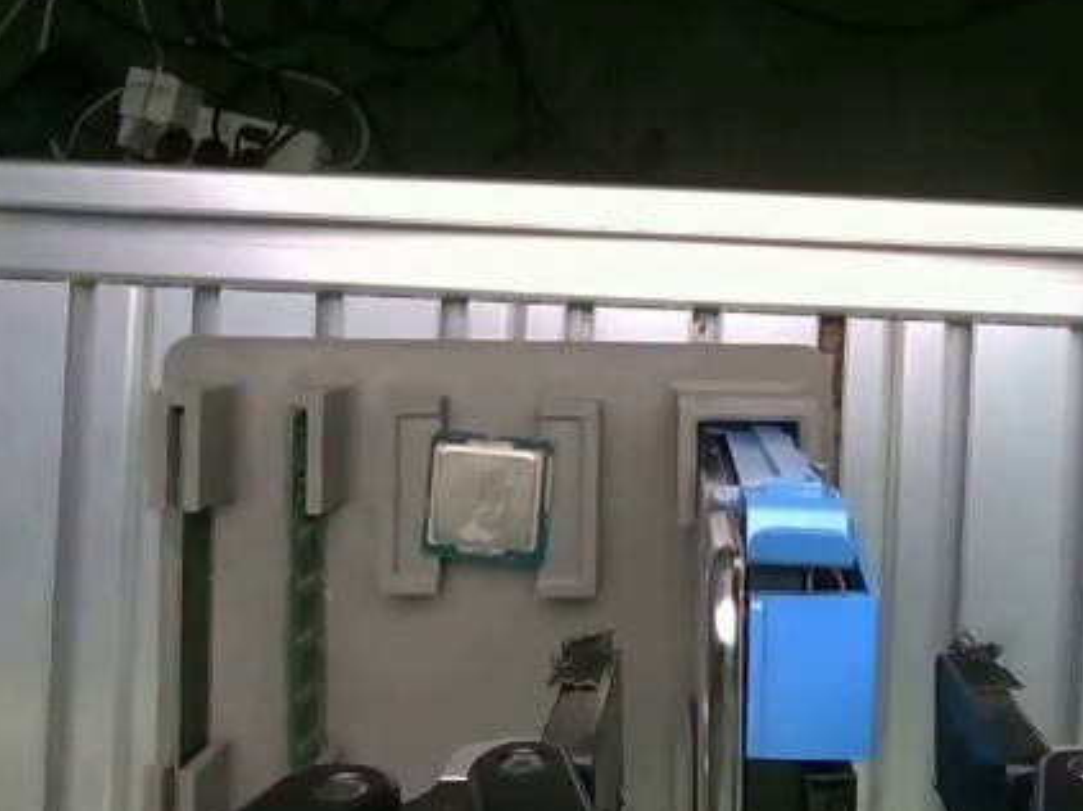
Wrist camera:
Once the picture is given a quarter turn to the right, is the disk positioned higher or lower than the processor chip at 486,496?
lower
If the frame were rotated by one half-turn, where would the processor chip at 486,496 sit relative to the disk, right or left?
right
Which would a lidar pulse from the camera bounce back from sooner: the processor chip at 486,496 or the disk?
the disk
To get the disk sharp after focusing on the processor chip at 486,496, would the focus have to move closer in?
yes
